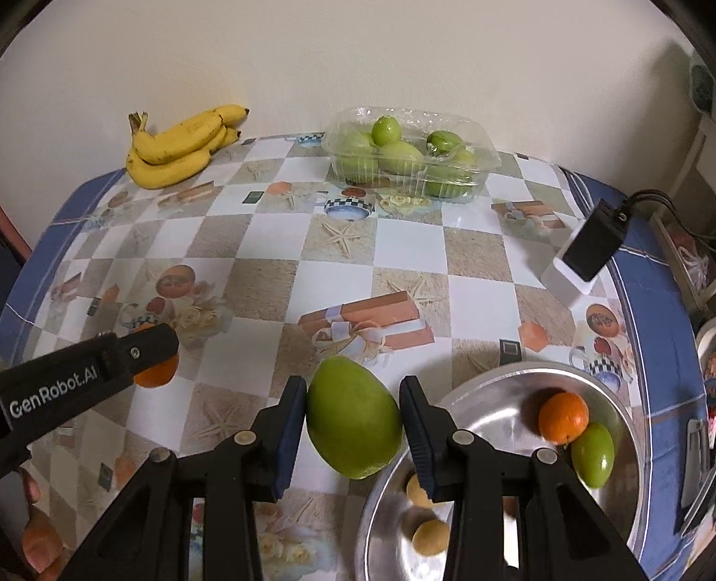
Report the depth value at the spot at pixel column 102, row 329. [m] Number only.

0.223

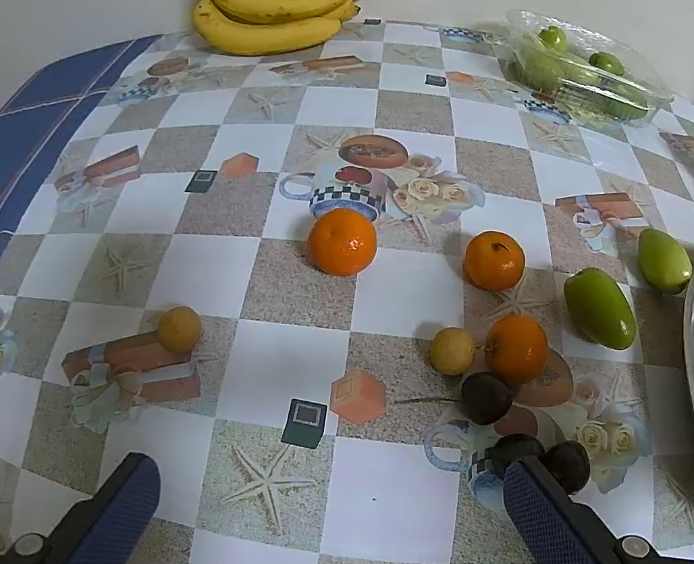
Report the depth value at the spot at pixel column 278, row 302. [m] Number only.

0.245

